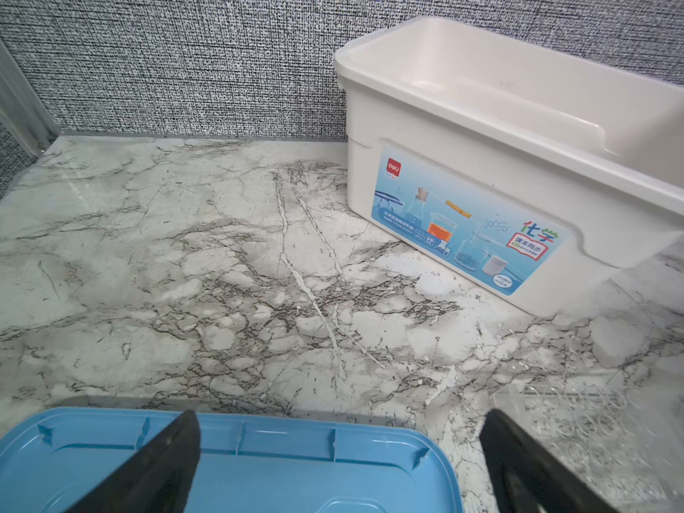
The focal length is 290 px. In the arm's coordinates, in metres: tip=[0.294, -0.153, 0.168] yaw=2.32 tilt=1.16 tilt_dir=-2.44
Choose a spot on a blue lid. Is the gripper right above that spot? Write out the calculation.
Blue lid: pixel (277, 465)
Where the gripper would land: (315, 479)
Error right in the picture: about -0.029 m
Error up in the picture: about 0.008 m
Picture right, in the arm's axes = (cos(yaw), sin(yaw)) = (cos(2.32), sin(2.32)) = (-0.681, 0.732)
Picture up, in the arm's axes = (-sin(yaw), cos(yaw)) = (-0.732, -0.681)
Move = error right * picture right + error up * picture up = -0.029 * (-0.681, 0.732) + 0.008 * (-0.732, -0.681) = (0.014, -0.027) m
New position = tip + move = (0.294, -0.153) + (0.014, -0.027) = (0.308, -0.180) m
Distance to move = sqrt(0.014^2 + (-0.027)^2) = 0.030 m
Lined up (within 0.02 m)? 0.030 >= 0.02, so no
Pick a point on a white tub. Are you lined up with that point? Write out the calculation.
White tub: pixel (537, 140)
Where the gripper would land: (315, 479)
Error right in the picture: about 0.141 m
Error up in the picture: about 0.169 m
Picture right, in the arm's axes = (cos(yaw), sin(yaw)) = (cos(2.32), sin(2.32)) = (-0.681, 0.732)
Picture up, in the arm's axes = (-sin(yaw), cos(yaw)) = (-0.732, -0.681)
Move = error right * picture right + error up * picture up = 0.141 * (-0.681, 0.732) + 0.169 * (-0.732, -0.681) = (-0.220, -0.012) m
New position = tip + move = (0.294, -0.153) + (-0.220, -0.012) = (0.074, -0.165) m
Distance to move = sqrt((-0.220)^2 + (-0.012)^2) = 0.220 m
Lined up (within 0.02 m)? 0.220 >= 0.02, so no
